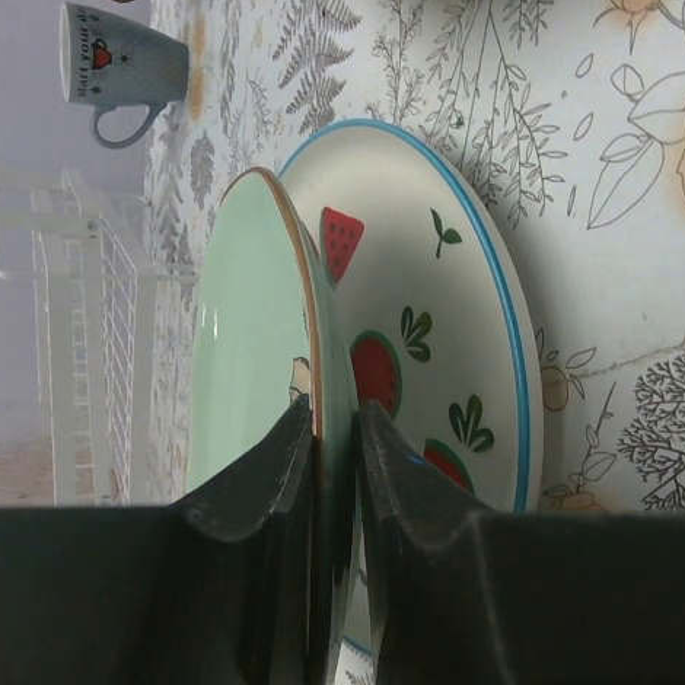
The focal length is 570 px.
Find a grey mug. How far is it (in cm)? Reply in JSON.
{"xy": [117, 61], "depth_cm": 41.6}
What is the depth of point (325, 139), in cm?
22.5
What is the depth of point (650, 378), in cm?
13.7
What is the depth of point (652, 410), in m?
0.137
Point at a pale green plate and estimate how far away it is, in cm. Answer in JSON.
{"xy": [270, 346], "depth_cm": 22.3}
